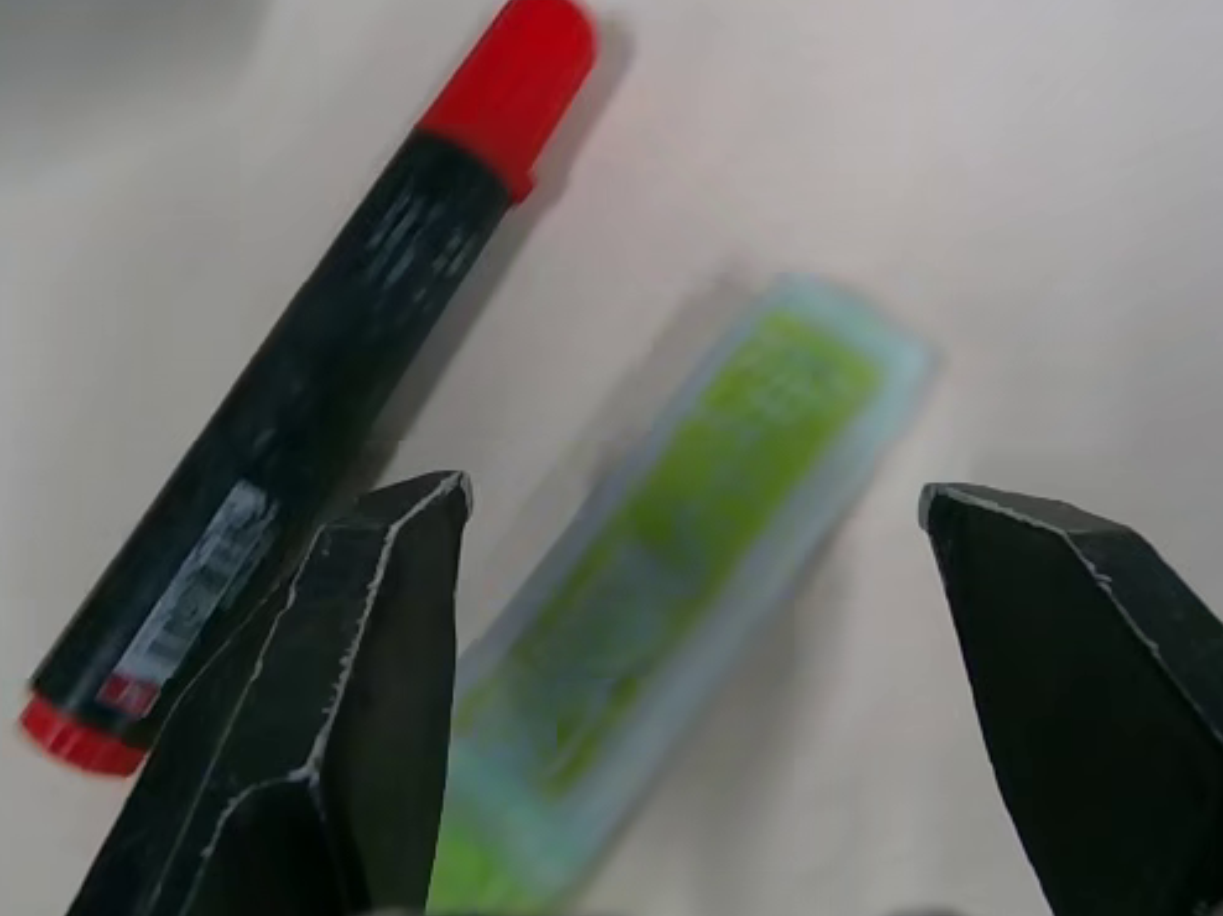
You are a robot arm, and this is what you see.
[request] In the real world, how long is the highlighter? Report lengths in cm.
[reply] Around 12.5 cm long.
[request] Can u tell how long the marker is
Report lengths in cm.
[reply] Somewhere around 12.6 cm.
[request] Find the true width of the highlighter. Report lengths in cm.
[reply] 1.8 cm
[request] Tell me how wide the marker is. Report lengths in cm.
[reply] Just about 1.8 cm.
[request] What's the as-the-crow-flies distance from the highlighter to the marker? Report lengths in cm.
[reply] About 0.8 cm apart.
